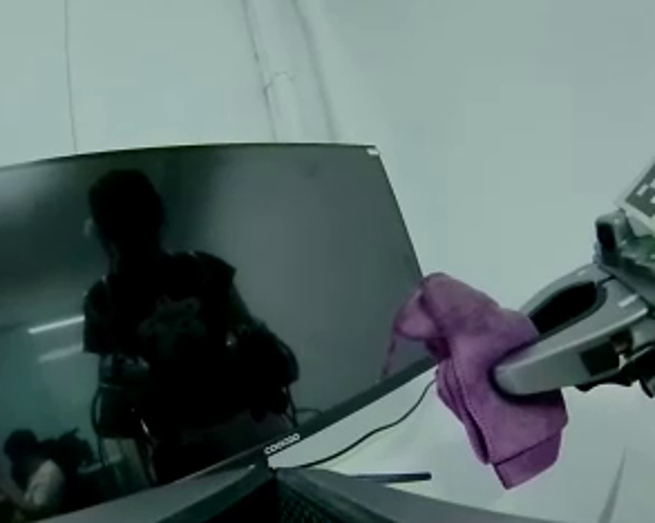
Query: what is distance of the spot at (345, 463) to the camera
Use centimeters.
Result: 44.1 centimeters from the camera.
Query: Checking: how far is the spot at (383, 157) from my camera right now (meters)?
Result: 1.056 meters or so.
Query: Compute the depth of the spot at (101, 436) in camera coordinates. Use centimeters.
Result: Somewhere near 23.7 centimeters.
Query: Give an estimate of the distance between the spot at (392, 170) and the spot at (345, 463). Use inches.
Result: About 33.6 inches apart.
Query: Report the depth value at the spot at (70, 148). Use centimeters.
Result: About 59.4 centimeters from the camera.
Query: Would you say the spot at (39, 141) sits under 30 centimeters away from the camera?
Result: No.
